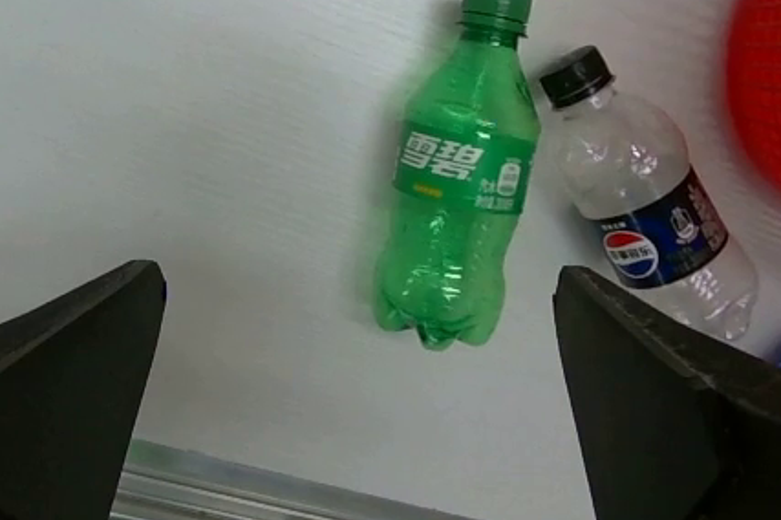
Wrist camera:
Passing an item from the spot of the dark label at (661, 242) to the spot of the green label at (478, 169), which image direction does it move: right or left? Left
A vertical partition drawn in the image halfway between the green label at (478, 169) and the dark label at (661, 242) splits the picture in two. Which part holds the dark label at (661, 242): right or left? Right
